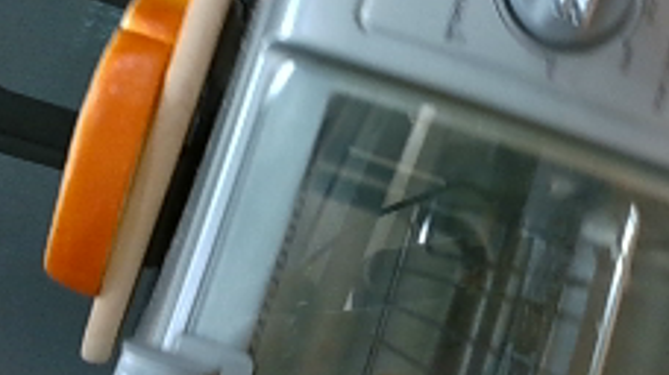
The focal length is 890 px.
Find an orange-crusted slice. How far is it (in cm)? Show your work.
Location: (118, 106)
Endpoints: (64, 284), (140, 35)
Apparent span = √((140 − 64)² + (284 − 35)²) = 260 px
Real span ≈ 8.9 cm
Depth = focal length × real span / apparent span = 890 × 8.9 / 260 = 30.5 cm
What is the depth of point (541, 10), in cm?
23.9
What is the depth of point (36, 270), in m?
0.511
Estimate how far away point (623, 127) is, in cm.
24.9
